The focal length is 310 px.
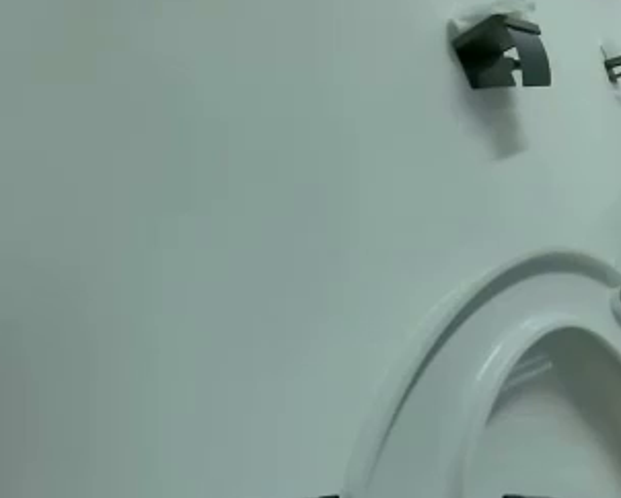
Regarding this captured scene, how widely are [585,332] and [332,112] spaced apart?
15.41 inches

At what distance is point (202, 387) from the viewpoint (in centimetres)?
31.1

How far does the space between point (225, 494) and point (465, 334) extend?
333 millimetres

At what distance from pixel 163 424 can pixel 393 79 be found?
532mm

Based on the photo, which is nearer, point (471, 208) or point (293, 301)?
point (293, 301)

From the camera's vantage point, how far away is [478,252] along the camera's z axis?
467mm

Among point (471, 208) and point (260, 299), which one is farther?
point (471, 208)

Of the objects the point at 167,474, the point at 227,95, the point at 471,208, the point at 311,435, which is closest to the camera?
the point at 167,474

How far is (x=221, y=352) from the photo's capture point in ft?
1.066

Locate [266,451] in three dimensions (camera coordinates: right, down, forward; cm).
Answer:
(-6.4, 21.9, 31.2)

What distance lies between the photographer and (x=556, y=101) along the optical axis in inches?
26.07

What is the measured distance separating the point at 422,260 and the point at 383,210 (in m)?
0.089

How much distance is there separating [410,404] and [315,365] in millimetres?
262

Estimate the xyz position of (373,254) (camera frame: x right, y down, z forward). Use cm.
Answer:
(7.9, 0.5, 40.2)

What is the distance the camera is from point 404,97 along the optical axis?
464 mm

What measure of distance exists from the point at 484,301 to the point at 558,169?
73.1 cm

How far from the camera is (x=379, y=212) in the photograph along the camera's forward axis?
0.416 metres

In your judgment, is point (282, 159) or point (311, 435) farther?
point (282, 159)

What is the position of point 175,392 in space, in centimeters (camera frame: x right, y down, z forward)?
(-14.4, 13.4, 30.3)

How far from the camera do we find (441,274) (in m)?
0.432

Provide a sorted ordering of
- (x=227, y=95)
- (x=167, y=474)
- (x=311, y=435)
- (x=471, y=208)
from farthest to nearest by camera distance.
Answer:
(x=471, y=208) > (x=227, y=95) > (x=311, y=435) > (x=167, y=474)

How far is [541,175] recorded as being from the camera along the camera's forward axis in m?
0.577

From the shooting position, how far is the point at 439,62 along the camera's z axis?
506 mm
